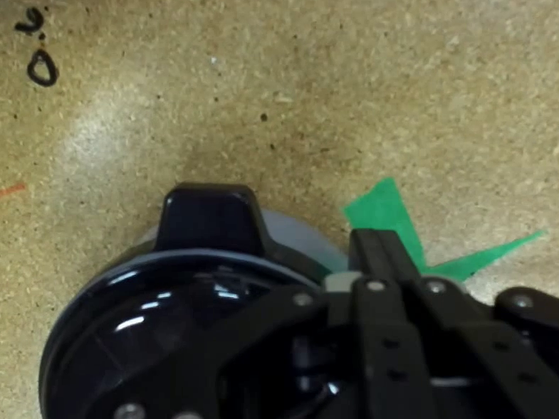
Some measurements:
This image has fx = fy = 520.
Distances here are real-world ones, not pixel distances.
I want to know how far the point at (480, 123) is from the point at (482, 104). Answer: 0.007 metres.
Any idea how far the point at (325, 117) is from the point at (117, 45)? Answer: 0.085 metres.
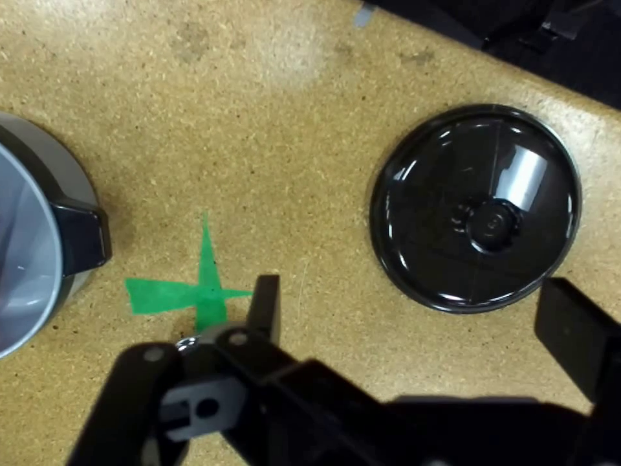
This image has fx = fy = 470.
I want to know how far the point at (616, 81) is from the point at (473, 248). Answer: 0.934 metres.
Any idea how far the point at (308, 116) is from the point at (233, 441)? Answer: 0.189 metres.
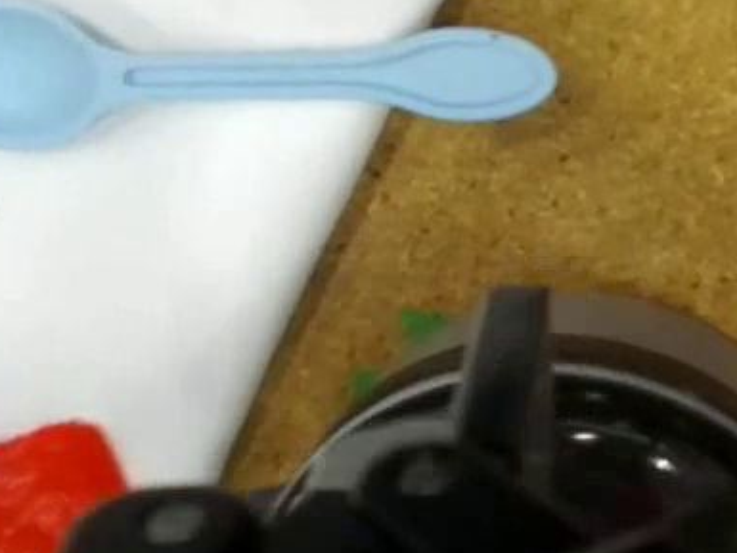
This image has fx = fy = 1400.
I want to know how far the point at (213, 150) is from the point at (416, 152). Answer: 0.044 metres.
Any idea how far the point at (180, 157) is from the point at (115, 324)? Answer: 0.043 metres.
